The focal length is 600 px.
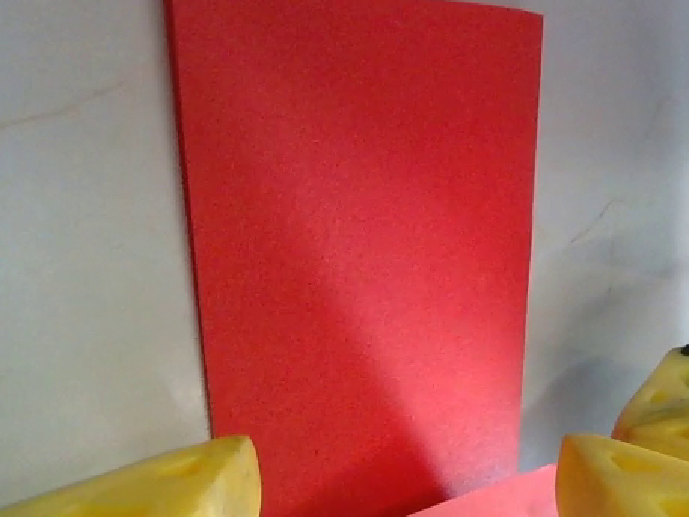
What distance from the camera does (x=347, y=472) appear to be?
5.15 inches

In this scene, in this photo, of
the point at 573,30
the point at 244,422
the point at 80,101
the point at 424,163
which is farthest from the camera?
the point at 573,30

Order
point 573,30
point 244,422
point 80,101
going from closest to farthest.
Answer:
point 80,101, point 244,422, point 573,30

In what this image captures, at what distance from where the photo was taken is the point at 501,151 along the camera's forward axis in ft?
0.49

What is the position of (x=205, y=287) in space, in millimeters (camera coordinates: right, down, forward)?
(-22, 5, 97)

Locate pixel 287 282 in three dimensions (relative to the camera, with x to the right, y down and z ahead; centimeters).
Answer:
(-1.0, 0.4, 10.9)

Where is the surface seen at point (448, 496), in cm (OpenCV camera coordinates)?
(2.9, 6.6, 16.3)

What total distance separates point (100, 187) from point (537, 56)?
118 mm

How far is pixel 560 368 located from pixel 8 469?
167 millimetres

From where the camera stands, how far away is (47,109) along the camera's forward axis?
77 mm

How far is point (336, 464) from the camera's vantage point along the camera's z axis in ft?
0.42

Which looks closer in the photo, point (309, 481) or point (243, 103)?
point (243, 103)

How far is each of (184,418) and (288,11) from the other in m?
0.07

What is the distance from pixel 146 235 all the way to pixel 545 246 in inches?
4.88

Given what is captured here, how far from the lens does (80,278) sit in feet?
0.28

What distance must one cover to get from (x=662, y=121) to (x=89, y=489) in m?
0.23

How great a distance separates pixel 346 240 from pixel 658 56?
16.7 centimetres

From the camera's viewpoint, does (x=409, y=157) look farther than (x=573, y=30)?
No

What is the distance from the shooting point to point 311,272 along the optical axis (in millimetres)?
112

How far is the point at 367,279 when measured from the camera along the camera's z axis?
12.3 cm

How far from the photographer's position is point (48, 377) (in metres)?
0.08

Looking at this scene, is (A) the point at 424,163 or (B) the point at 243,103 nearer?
(B) the point at 243,103

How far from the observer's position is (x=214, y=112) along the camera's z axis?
3.62 inches
